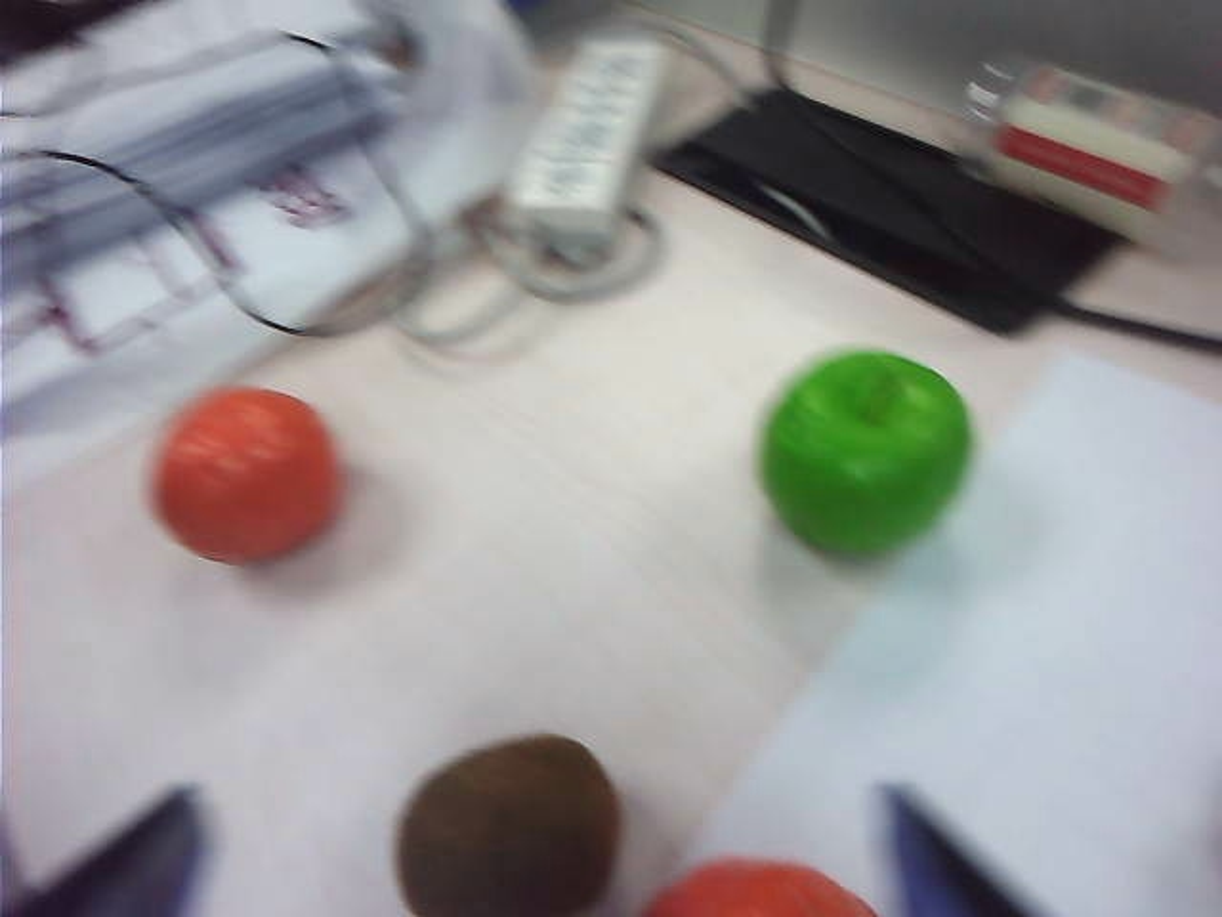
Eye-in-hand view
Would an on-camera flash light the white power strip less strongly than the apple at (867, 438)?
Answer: yes
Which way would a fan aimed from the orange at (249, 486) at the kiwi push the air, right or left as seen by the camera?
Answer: right
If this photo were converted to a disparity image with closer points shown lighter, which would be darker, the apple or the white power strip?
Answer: the white power strip
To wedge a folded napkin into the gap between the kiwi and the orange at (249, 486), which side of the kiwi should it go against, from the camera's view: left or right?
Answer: left
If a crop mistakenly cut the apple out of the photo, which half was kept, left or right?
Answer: left
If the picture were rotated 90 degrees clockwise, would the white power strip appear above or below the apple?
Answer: above
